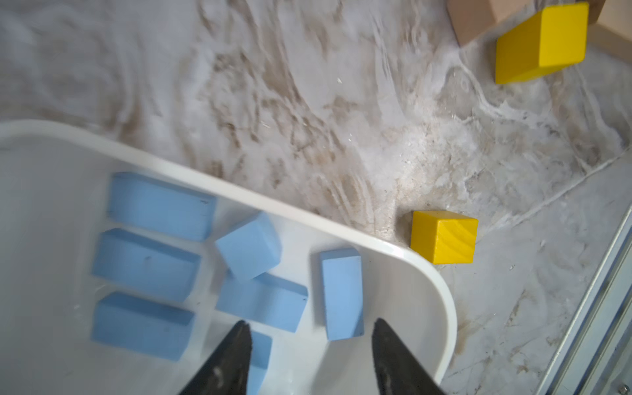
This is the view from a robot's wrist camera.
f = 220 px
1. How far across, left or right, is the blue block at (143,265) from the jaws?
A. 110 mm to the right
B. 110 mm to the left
B.
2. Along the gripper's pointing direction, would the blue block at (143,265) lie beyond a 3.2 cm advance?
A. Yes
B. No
A.
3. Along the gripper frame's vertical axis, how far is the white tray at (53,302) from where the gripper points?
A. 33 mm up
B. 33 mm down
B.
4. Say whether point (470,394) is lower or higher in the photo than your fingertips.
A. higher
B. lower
B.
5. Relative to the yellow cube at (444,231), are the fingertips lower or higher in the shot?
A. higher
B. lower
B.
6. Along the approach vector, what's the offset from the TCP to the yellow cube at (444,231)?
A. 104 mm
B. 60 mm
B.
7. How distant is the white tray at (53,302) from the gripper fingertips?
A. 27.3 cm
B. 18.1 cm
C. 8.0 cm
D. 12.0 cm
B.
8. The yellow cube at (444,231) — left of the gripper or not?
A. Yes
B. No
B.
